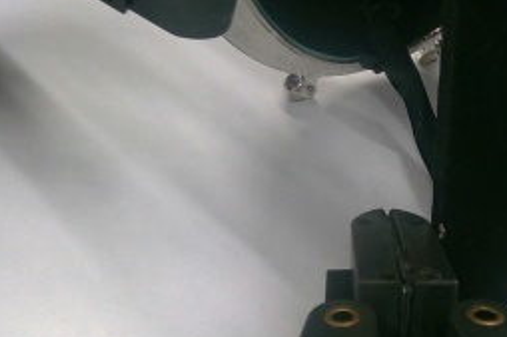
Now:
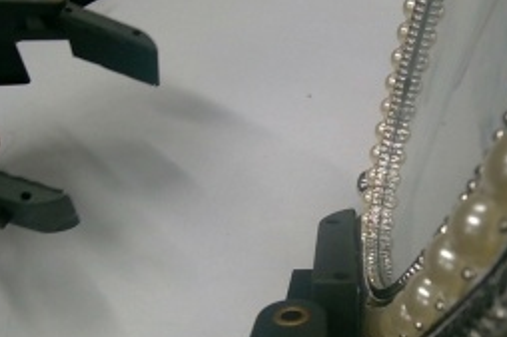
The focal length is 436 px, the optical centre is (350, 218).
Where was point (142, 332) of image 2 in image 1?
[68, 191]
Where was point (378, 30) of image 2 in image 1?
out of view
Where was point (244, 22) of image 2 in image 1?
out of view
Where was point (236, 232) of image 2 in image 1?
[186, 104]
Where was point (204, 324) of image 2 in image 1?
[144, 190]
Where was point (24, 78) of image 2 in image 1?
out of view
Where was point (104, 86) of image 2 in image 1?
out of view
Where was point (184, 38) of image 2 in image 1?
out of view
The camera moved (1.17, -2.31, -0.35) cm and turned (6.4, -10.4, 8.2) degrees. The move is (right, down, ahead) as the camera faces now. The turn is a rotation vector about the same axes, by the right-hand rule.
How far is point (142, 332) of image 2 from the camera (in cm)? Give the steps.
Match in image 1: (68, 191)
Lens distortion: small
Corrected for the turn = (68, 191) rotated by (-6.4, 10.4, -8.2) degrees = (171, 272)
Parallax in y = 272 − 332 = -60 px
Pixels from centre = 272 − 218 = 54 px
Depth = (focal length × move down − pixels from centre × move ahead) ÷ parallax = (436 × (-2.31) − 54 × (-0.35)) ÷ (-60) = (-1007.16 − (-18.9)) ÷ (-60) = -988.26 ÷ (-60) = 16.5 cm
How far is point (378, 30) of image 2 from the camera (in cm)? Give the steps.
Match in image 1: out of view, so can't triangulate
Depth ≈ 25.9 cm
